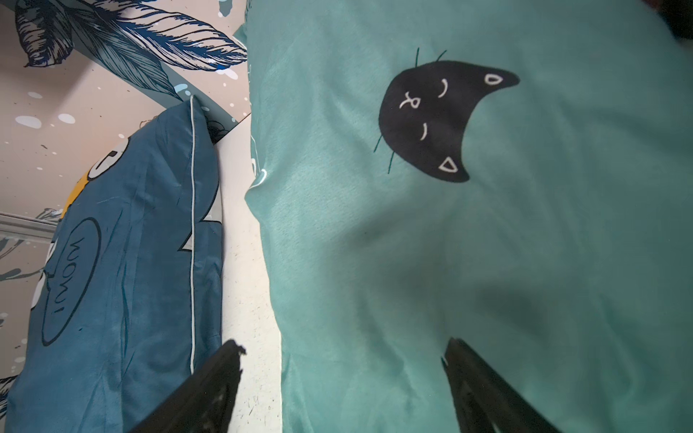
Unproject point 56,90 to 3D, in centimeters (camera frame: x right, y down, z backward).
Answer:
(-52.7, -21.4, -44.5)

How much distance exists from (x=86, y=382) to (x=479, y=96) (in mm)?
494

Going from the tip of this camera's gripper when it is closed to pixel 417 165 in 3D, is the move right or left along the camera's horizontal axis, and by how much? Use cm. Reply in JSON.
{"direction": "right", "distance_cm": 4.0}

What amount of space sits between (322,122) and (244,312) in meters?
0.306

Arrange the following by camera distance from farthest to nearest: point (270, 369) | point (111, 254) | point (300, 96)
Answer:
1. point (111, 254)
2. point (270, 369)
3. point (300, 96)

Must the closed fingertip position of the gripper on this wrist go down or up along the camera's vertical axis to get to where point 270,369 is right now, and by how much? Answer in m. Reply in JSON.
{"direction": "down", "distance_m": 0.132}

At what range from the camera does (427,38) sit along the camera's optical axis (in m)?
0.138

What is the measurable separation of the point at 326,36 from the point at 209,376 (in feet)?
0.581

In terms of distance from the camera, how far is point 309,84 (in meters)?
0.157

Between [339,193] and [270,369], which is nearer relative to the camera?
[339,193]

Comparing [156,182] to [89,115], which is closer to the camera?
[156,182]

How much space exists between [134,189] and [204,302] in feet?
0.684

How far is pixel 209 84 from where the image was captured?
501 mm

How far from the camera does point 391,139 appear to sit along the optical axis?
0.138 m

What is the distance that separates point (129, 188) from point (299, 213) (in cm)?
39.8

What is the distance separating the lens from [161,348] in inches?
12.12

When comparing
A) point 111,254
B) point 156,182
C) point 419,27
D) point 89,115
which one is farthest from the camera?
point 89,115

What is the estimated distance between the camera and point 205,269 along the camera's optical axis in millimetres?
378

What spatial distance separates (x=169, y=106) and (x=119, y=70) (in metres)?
0.089

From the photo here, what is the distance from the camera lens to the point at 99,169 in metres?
0.435

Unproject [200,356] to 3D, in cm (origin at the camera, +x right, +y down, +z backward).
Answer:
(-19.2, 17.7, -32.6)

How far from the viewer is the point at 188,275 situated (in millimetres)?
360

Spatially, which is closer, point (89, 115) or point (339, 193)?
point (339, 193)

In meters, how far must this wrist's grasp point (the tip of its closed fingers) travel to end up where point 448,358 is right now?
0.040

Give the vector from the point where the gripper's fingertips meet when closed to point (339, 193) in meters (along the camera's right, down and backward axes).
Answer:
(-0.003, -0.063, -0.048)

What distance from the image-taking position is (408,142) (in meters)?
0.136

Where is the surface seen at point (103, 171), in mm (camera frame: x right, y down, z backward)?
(-418, -70, -422)
